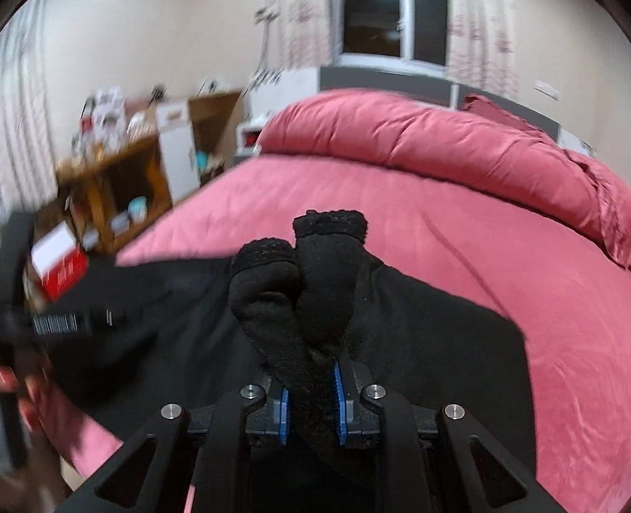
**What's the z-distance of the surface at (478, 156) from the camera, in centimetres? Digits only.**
55

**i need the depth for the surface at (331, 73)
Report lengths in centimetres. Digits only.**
151

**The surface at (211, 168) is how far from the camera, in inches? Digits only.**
72

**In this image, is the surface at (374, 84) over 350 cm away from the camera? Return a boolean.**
False

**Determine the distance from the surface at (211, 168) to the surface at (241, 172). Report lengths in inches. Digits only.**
55

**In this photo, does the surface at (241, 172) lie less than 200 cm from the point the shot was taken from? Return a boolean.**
True

